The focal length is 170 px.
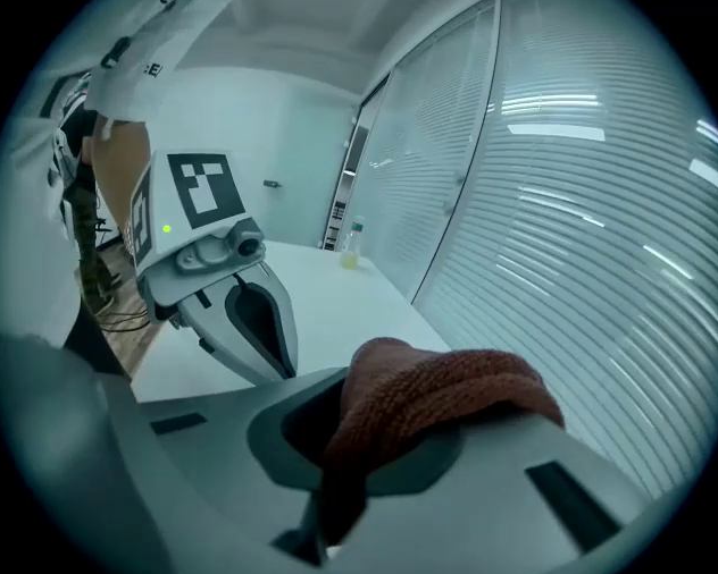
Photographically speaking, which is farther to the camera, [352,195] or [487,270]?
[352,195]

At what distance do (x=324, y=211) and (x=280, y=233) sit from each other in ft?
2.183

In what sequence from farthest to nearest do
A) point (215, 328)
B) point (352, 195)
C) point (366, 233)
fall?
point (352, 195) → point (366, 233) → point (215, 328)

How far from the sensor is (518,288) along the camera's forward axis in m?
0.287

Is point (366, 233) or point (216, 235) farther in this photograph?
point (366, 233)

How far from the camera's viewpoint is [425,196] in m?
0.554

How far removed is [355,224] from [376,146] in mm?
790

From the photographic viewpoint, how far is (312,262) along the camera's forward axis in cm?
63.5

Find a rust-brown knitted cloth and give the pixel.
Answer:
[440, 388]

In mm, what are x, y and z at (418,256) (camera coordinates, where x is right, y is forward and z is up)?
(208, 573, 105)

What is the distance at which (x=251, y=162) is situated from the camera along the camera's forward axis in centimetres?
157.5

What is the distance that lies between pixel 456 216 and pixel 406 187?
322 millimetres

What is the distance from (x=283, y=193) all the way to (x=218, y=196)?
2266mm

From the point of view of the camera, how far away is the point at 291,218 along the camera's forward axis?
207.6 centimetres

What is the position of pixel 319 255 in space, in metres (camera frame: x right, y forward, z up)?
(-0.169, 0.722, 0.135)

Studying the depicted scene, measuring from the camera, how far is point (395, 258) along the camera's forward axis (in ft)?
2.277

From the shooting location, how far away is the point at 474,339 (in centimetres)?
36.8

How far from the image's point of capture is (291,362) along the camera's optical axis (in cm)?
14.0
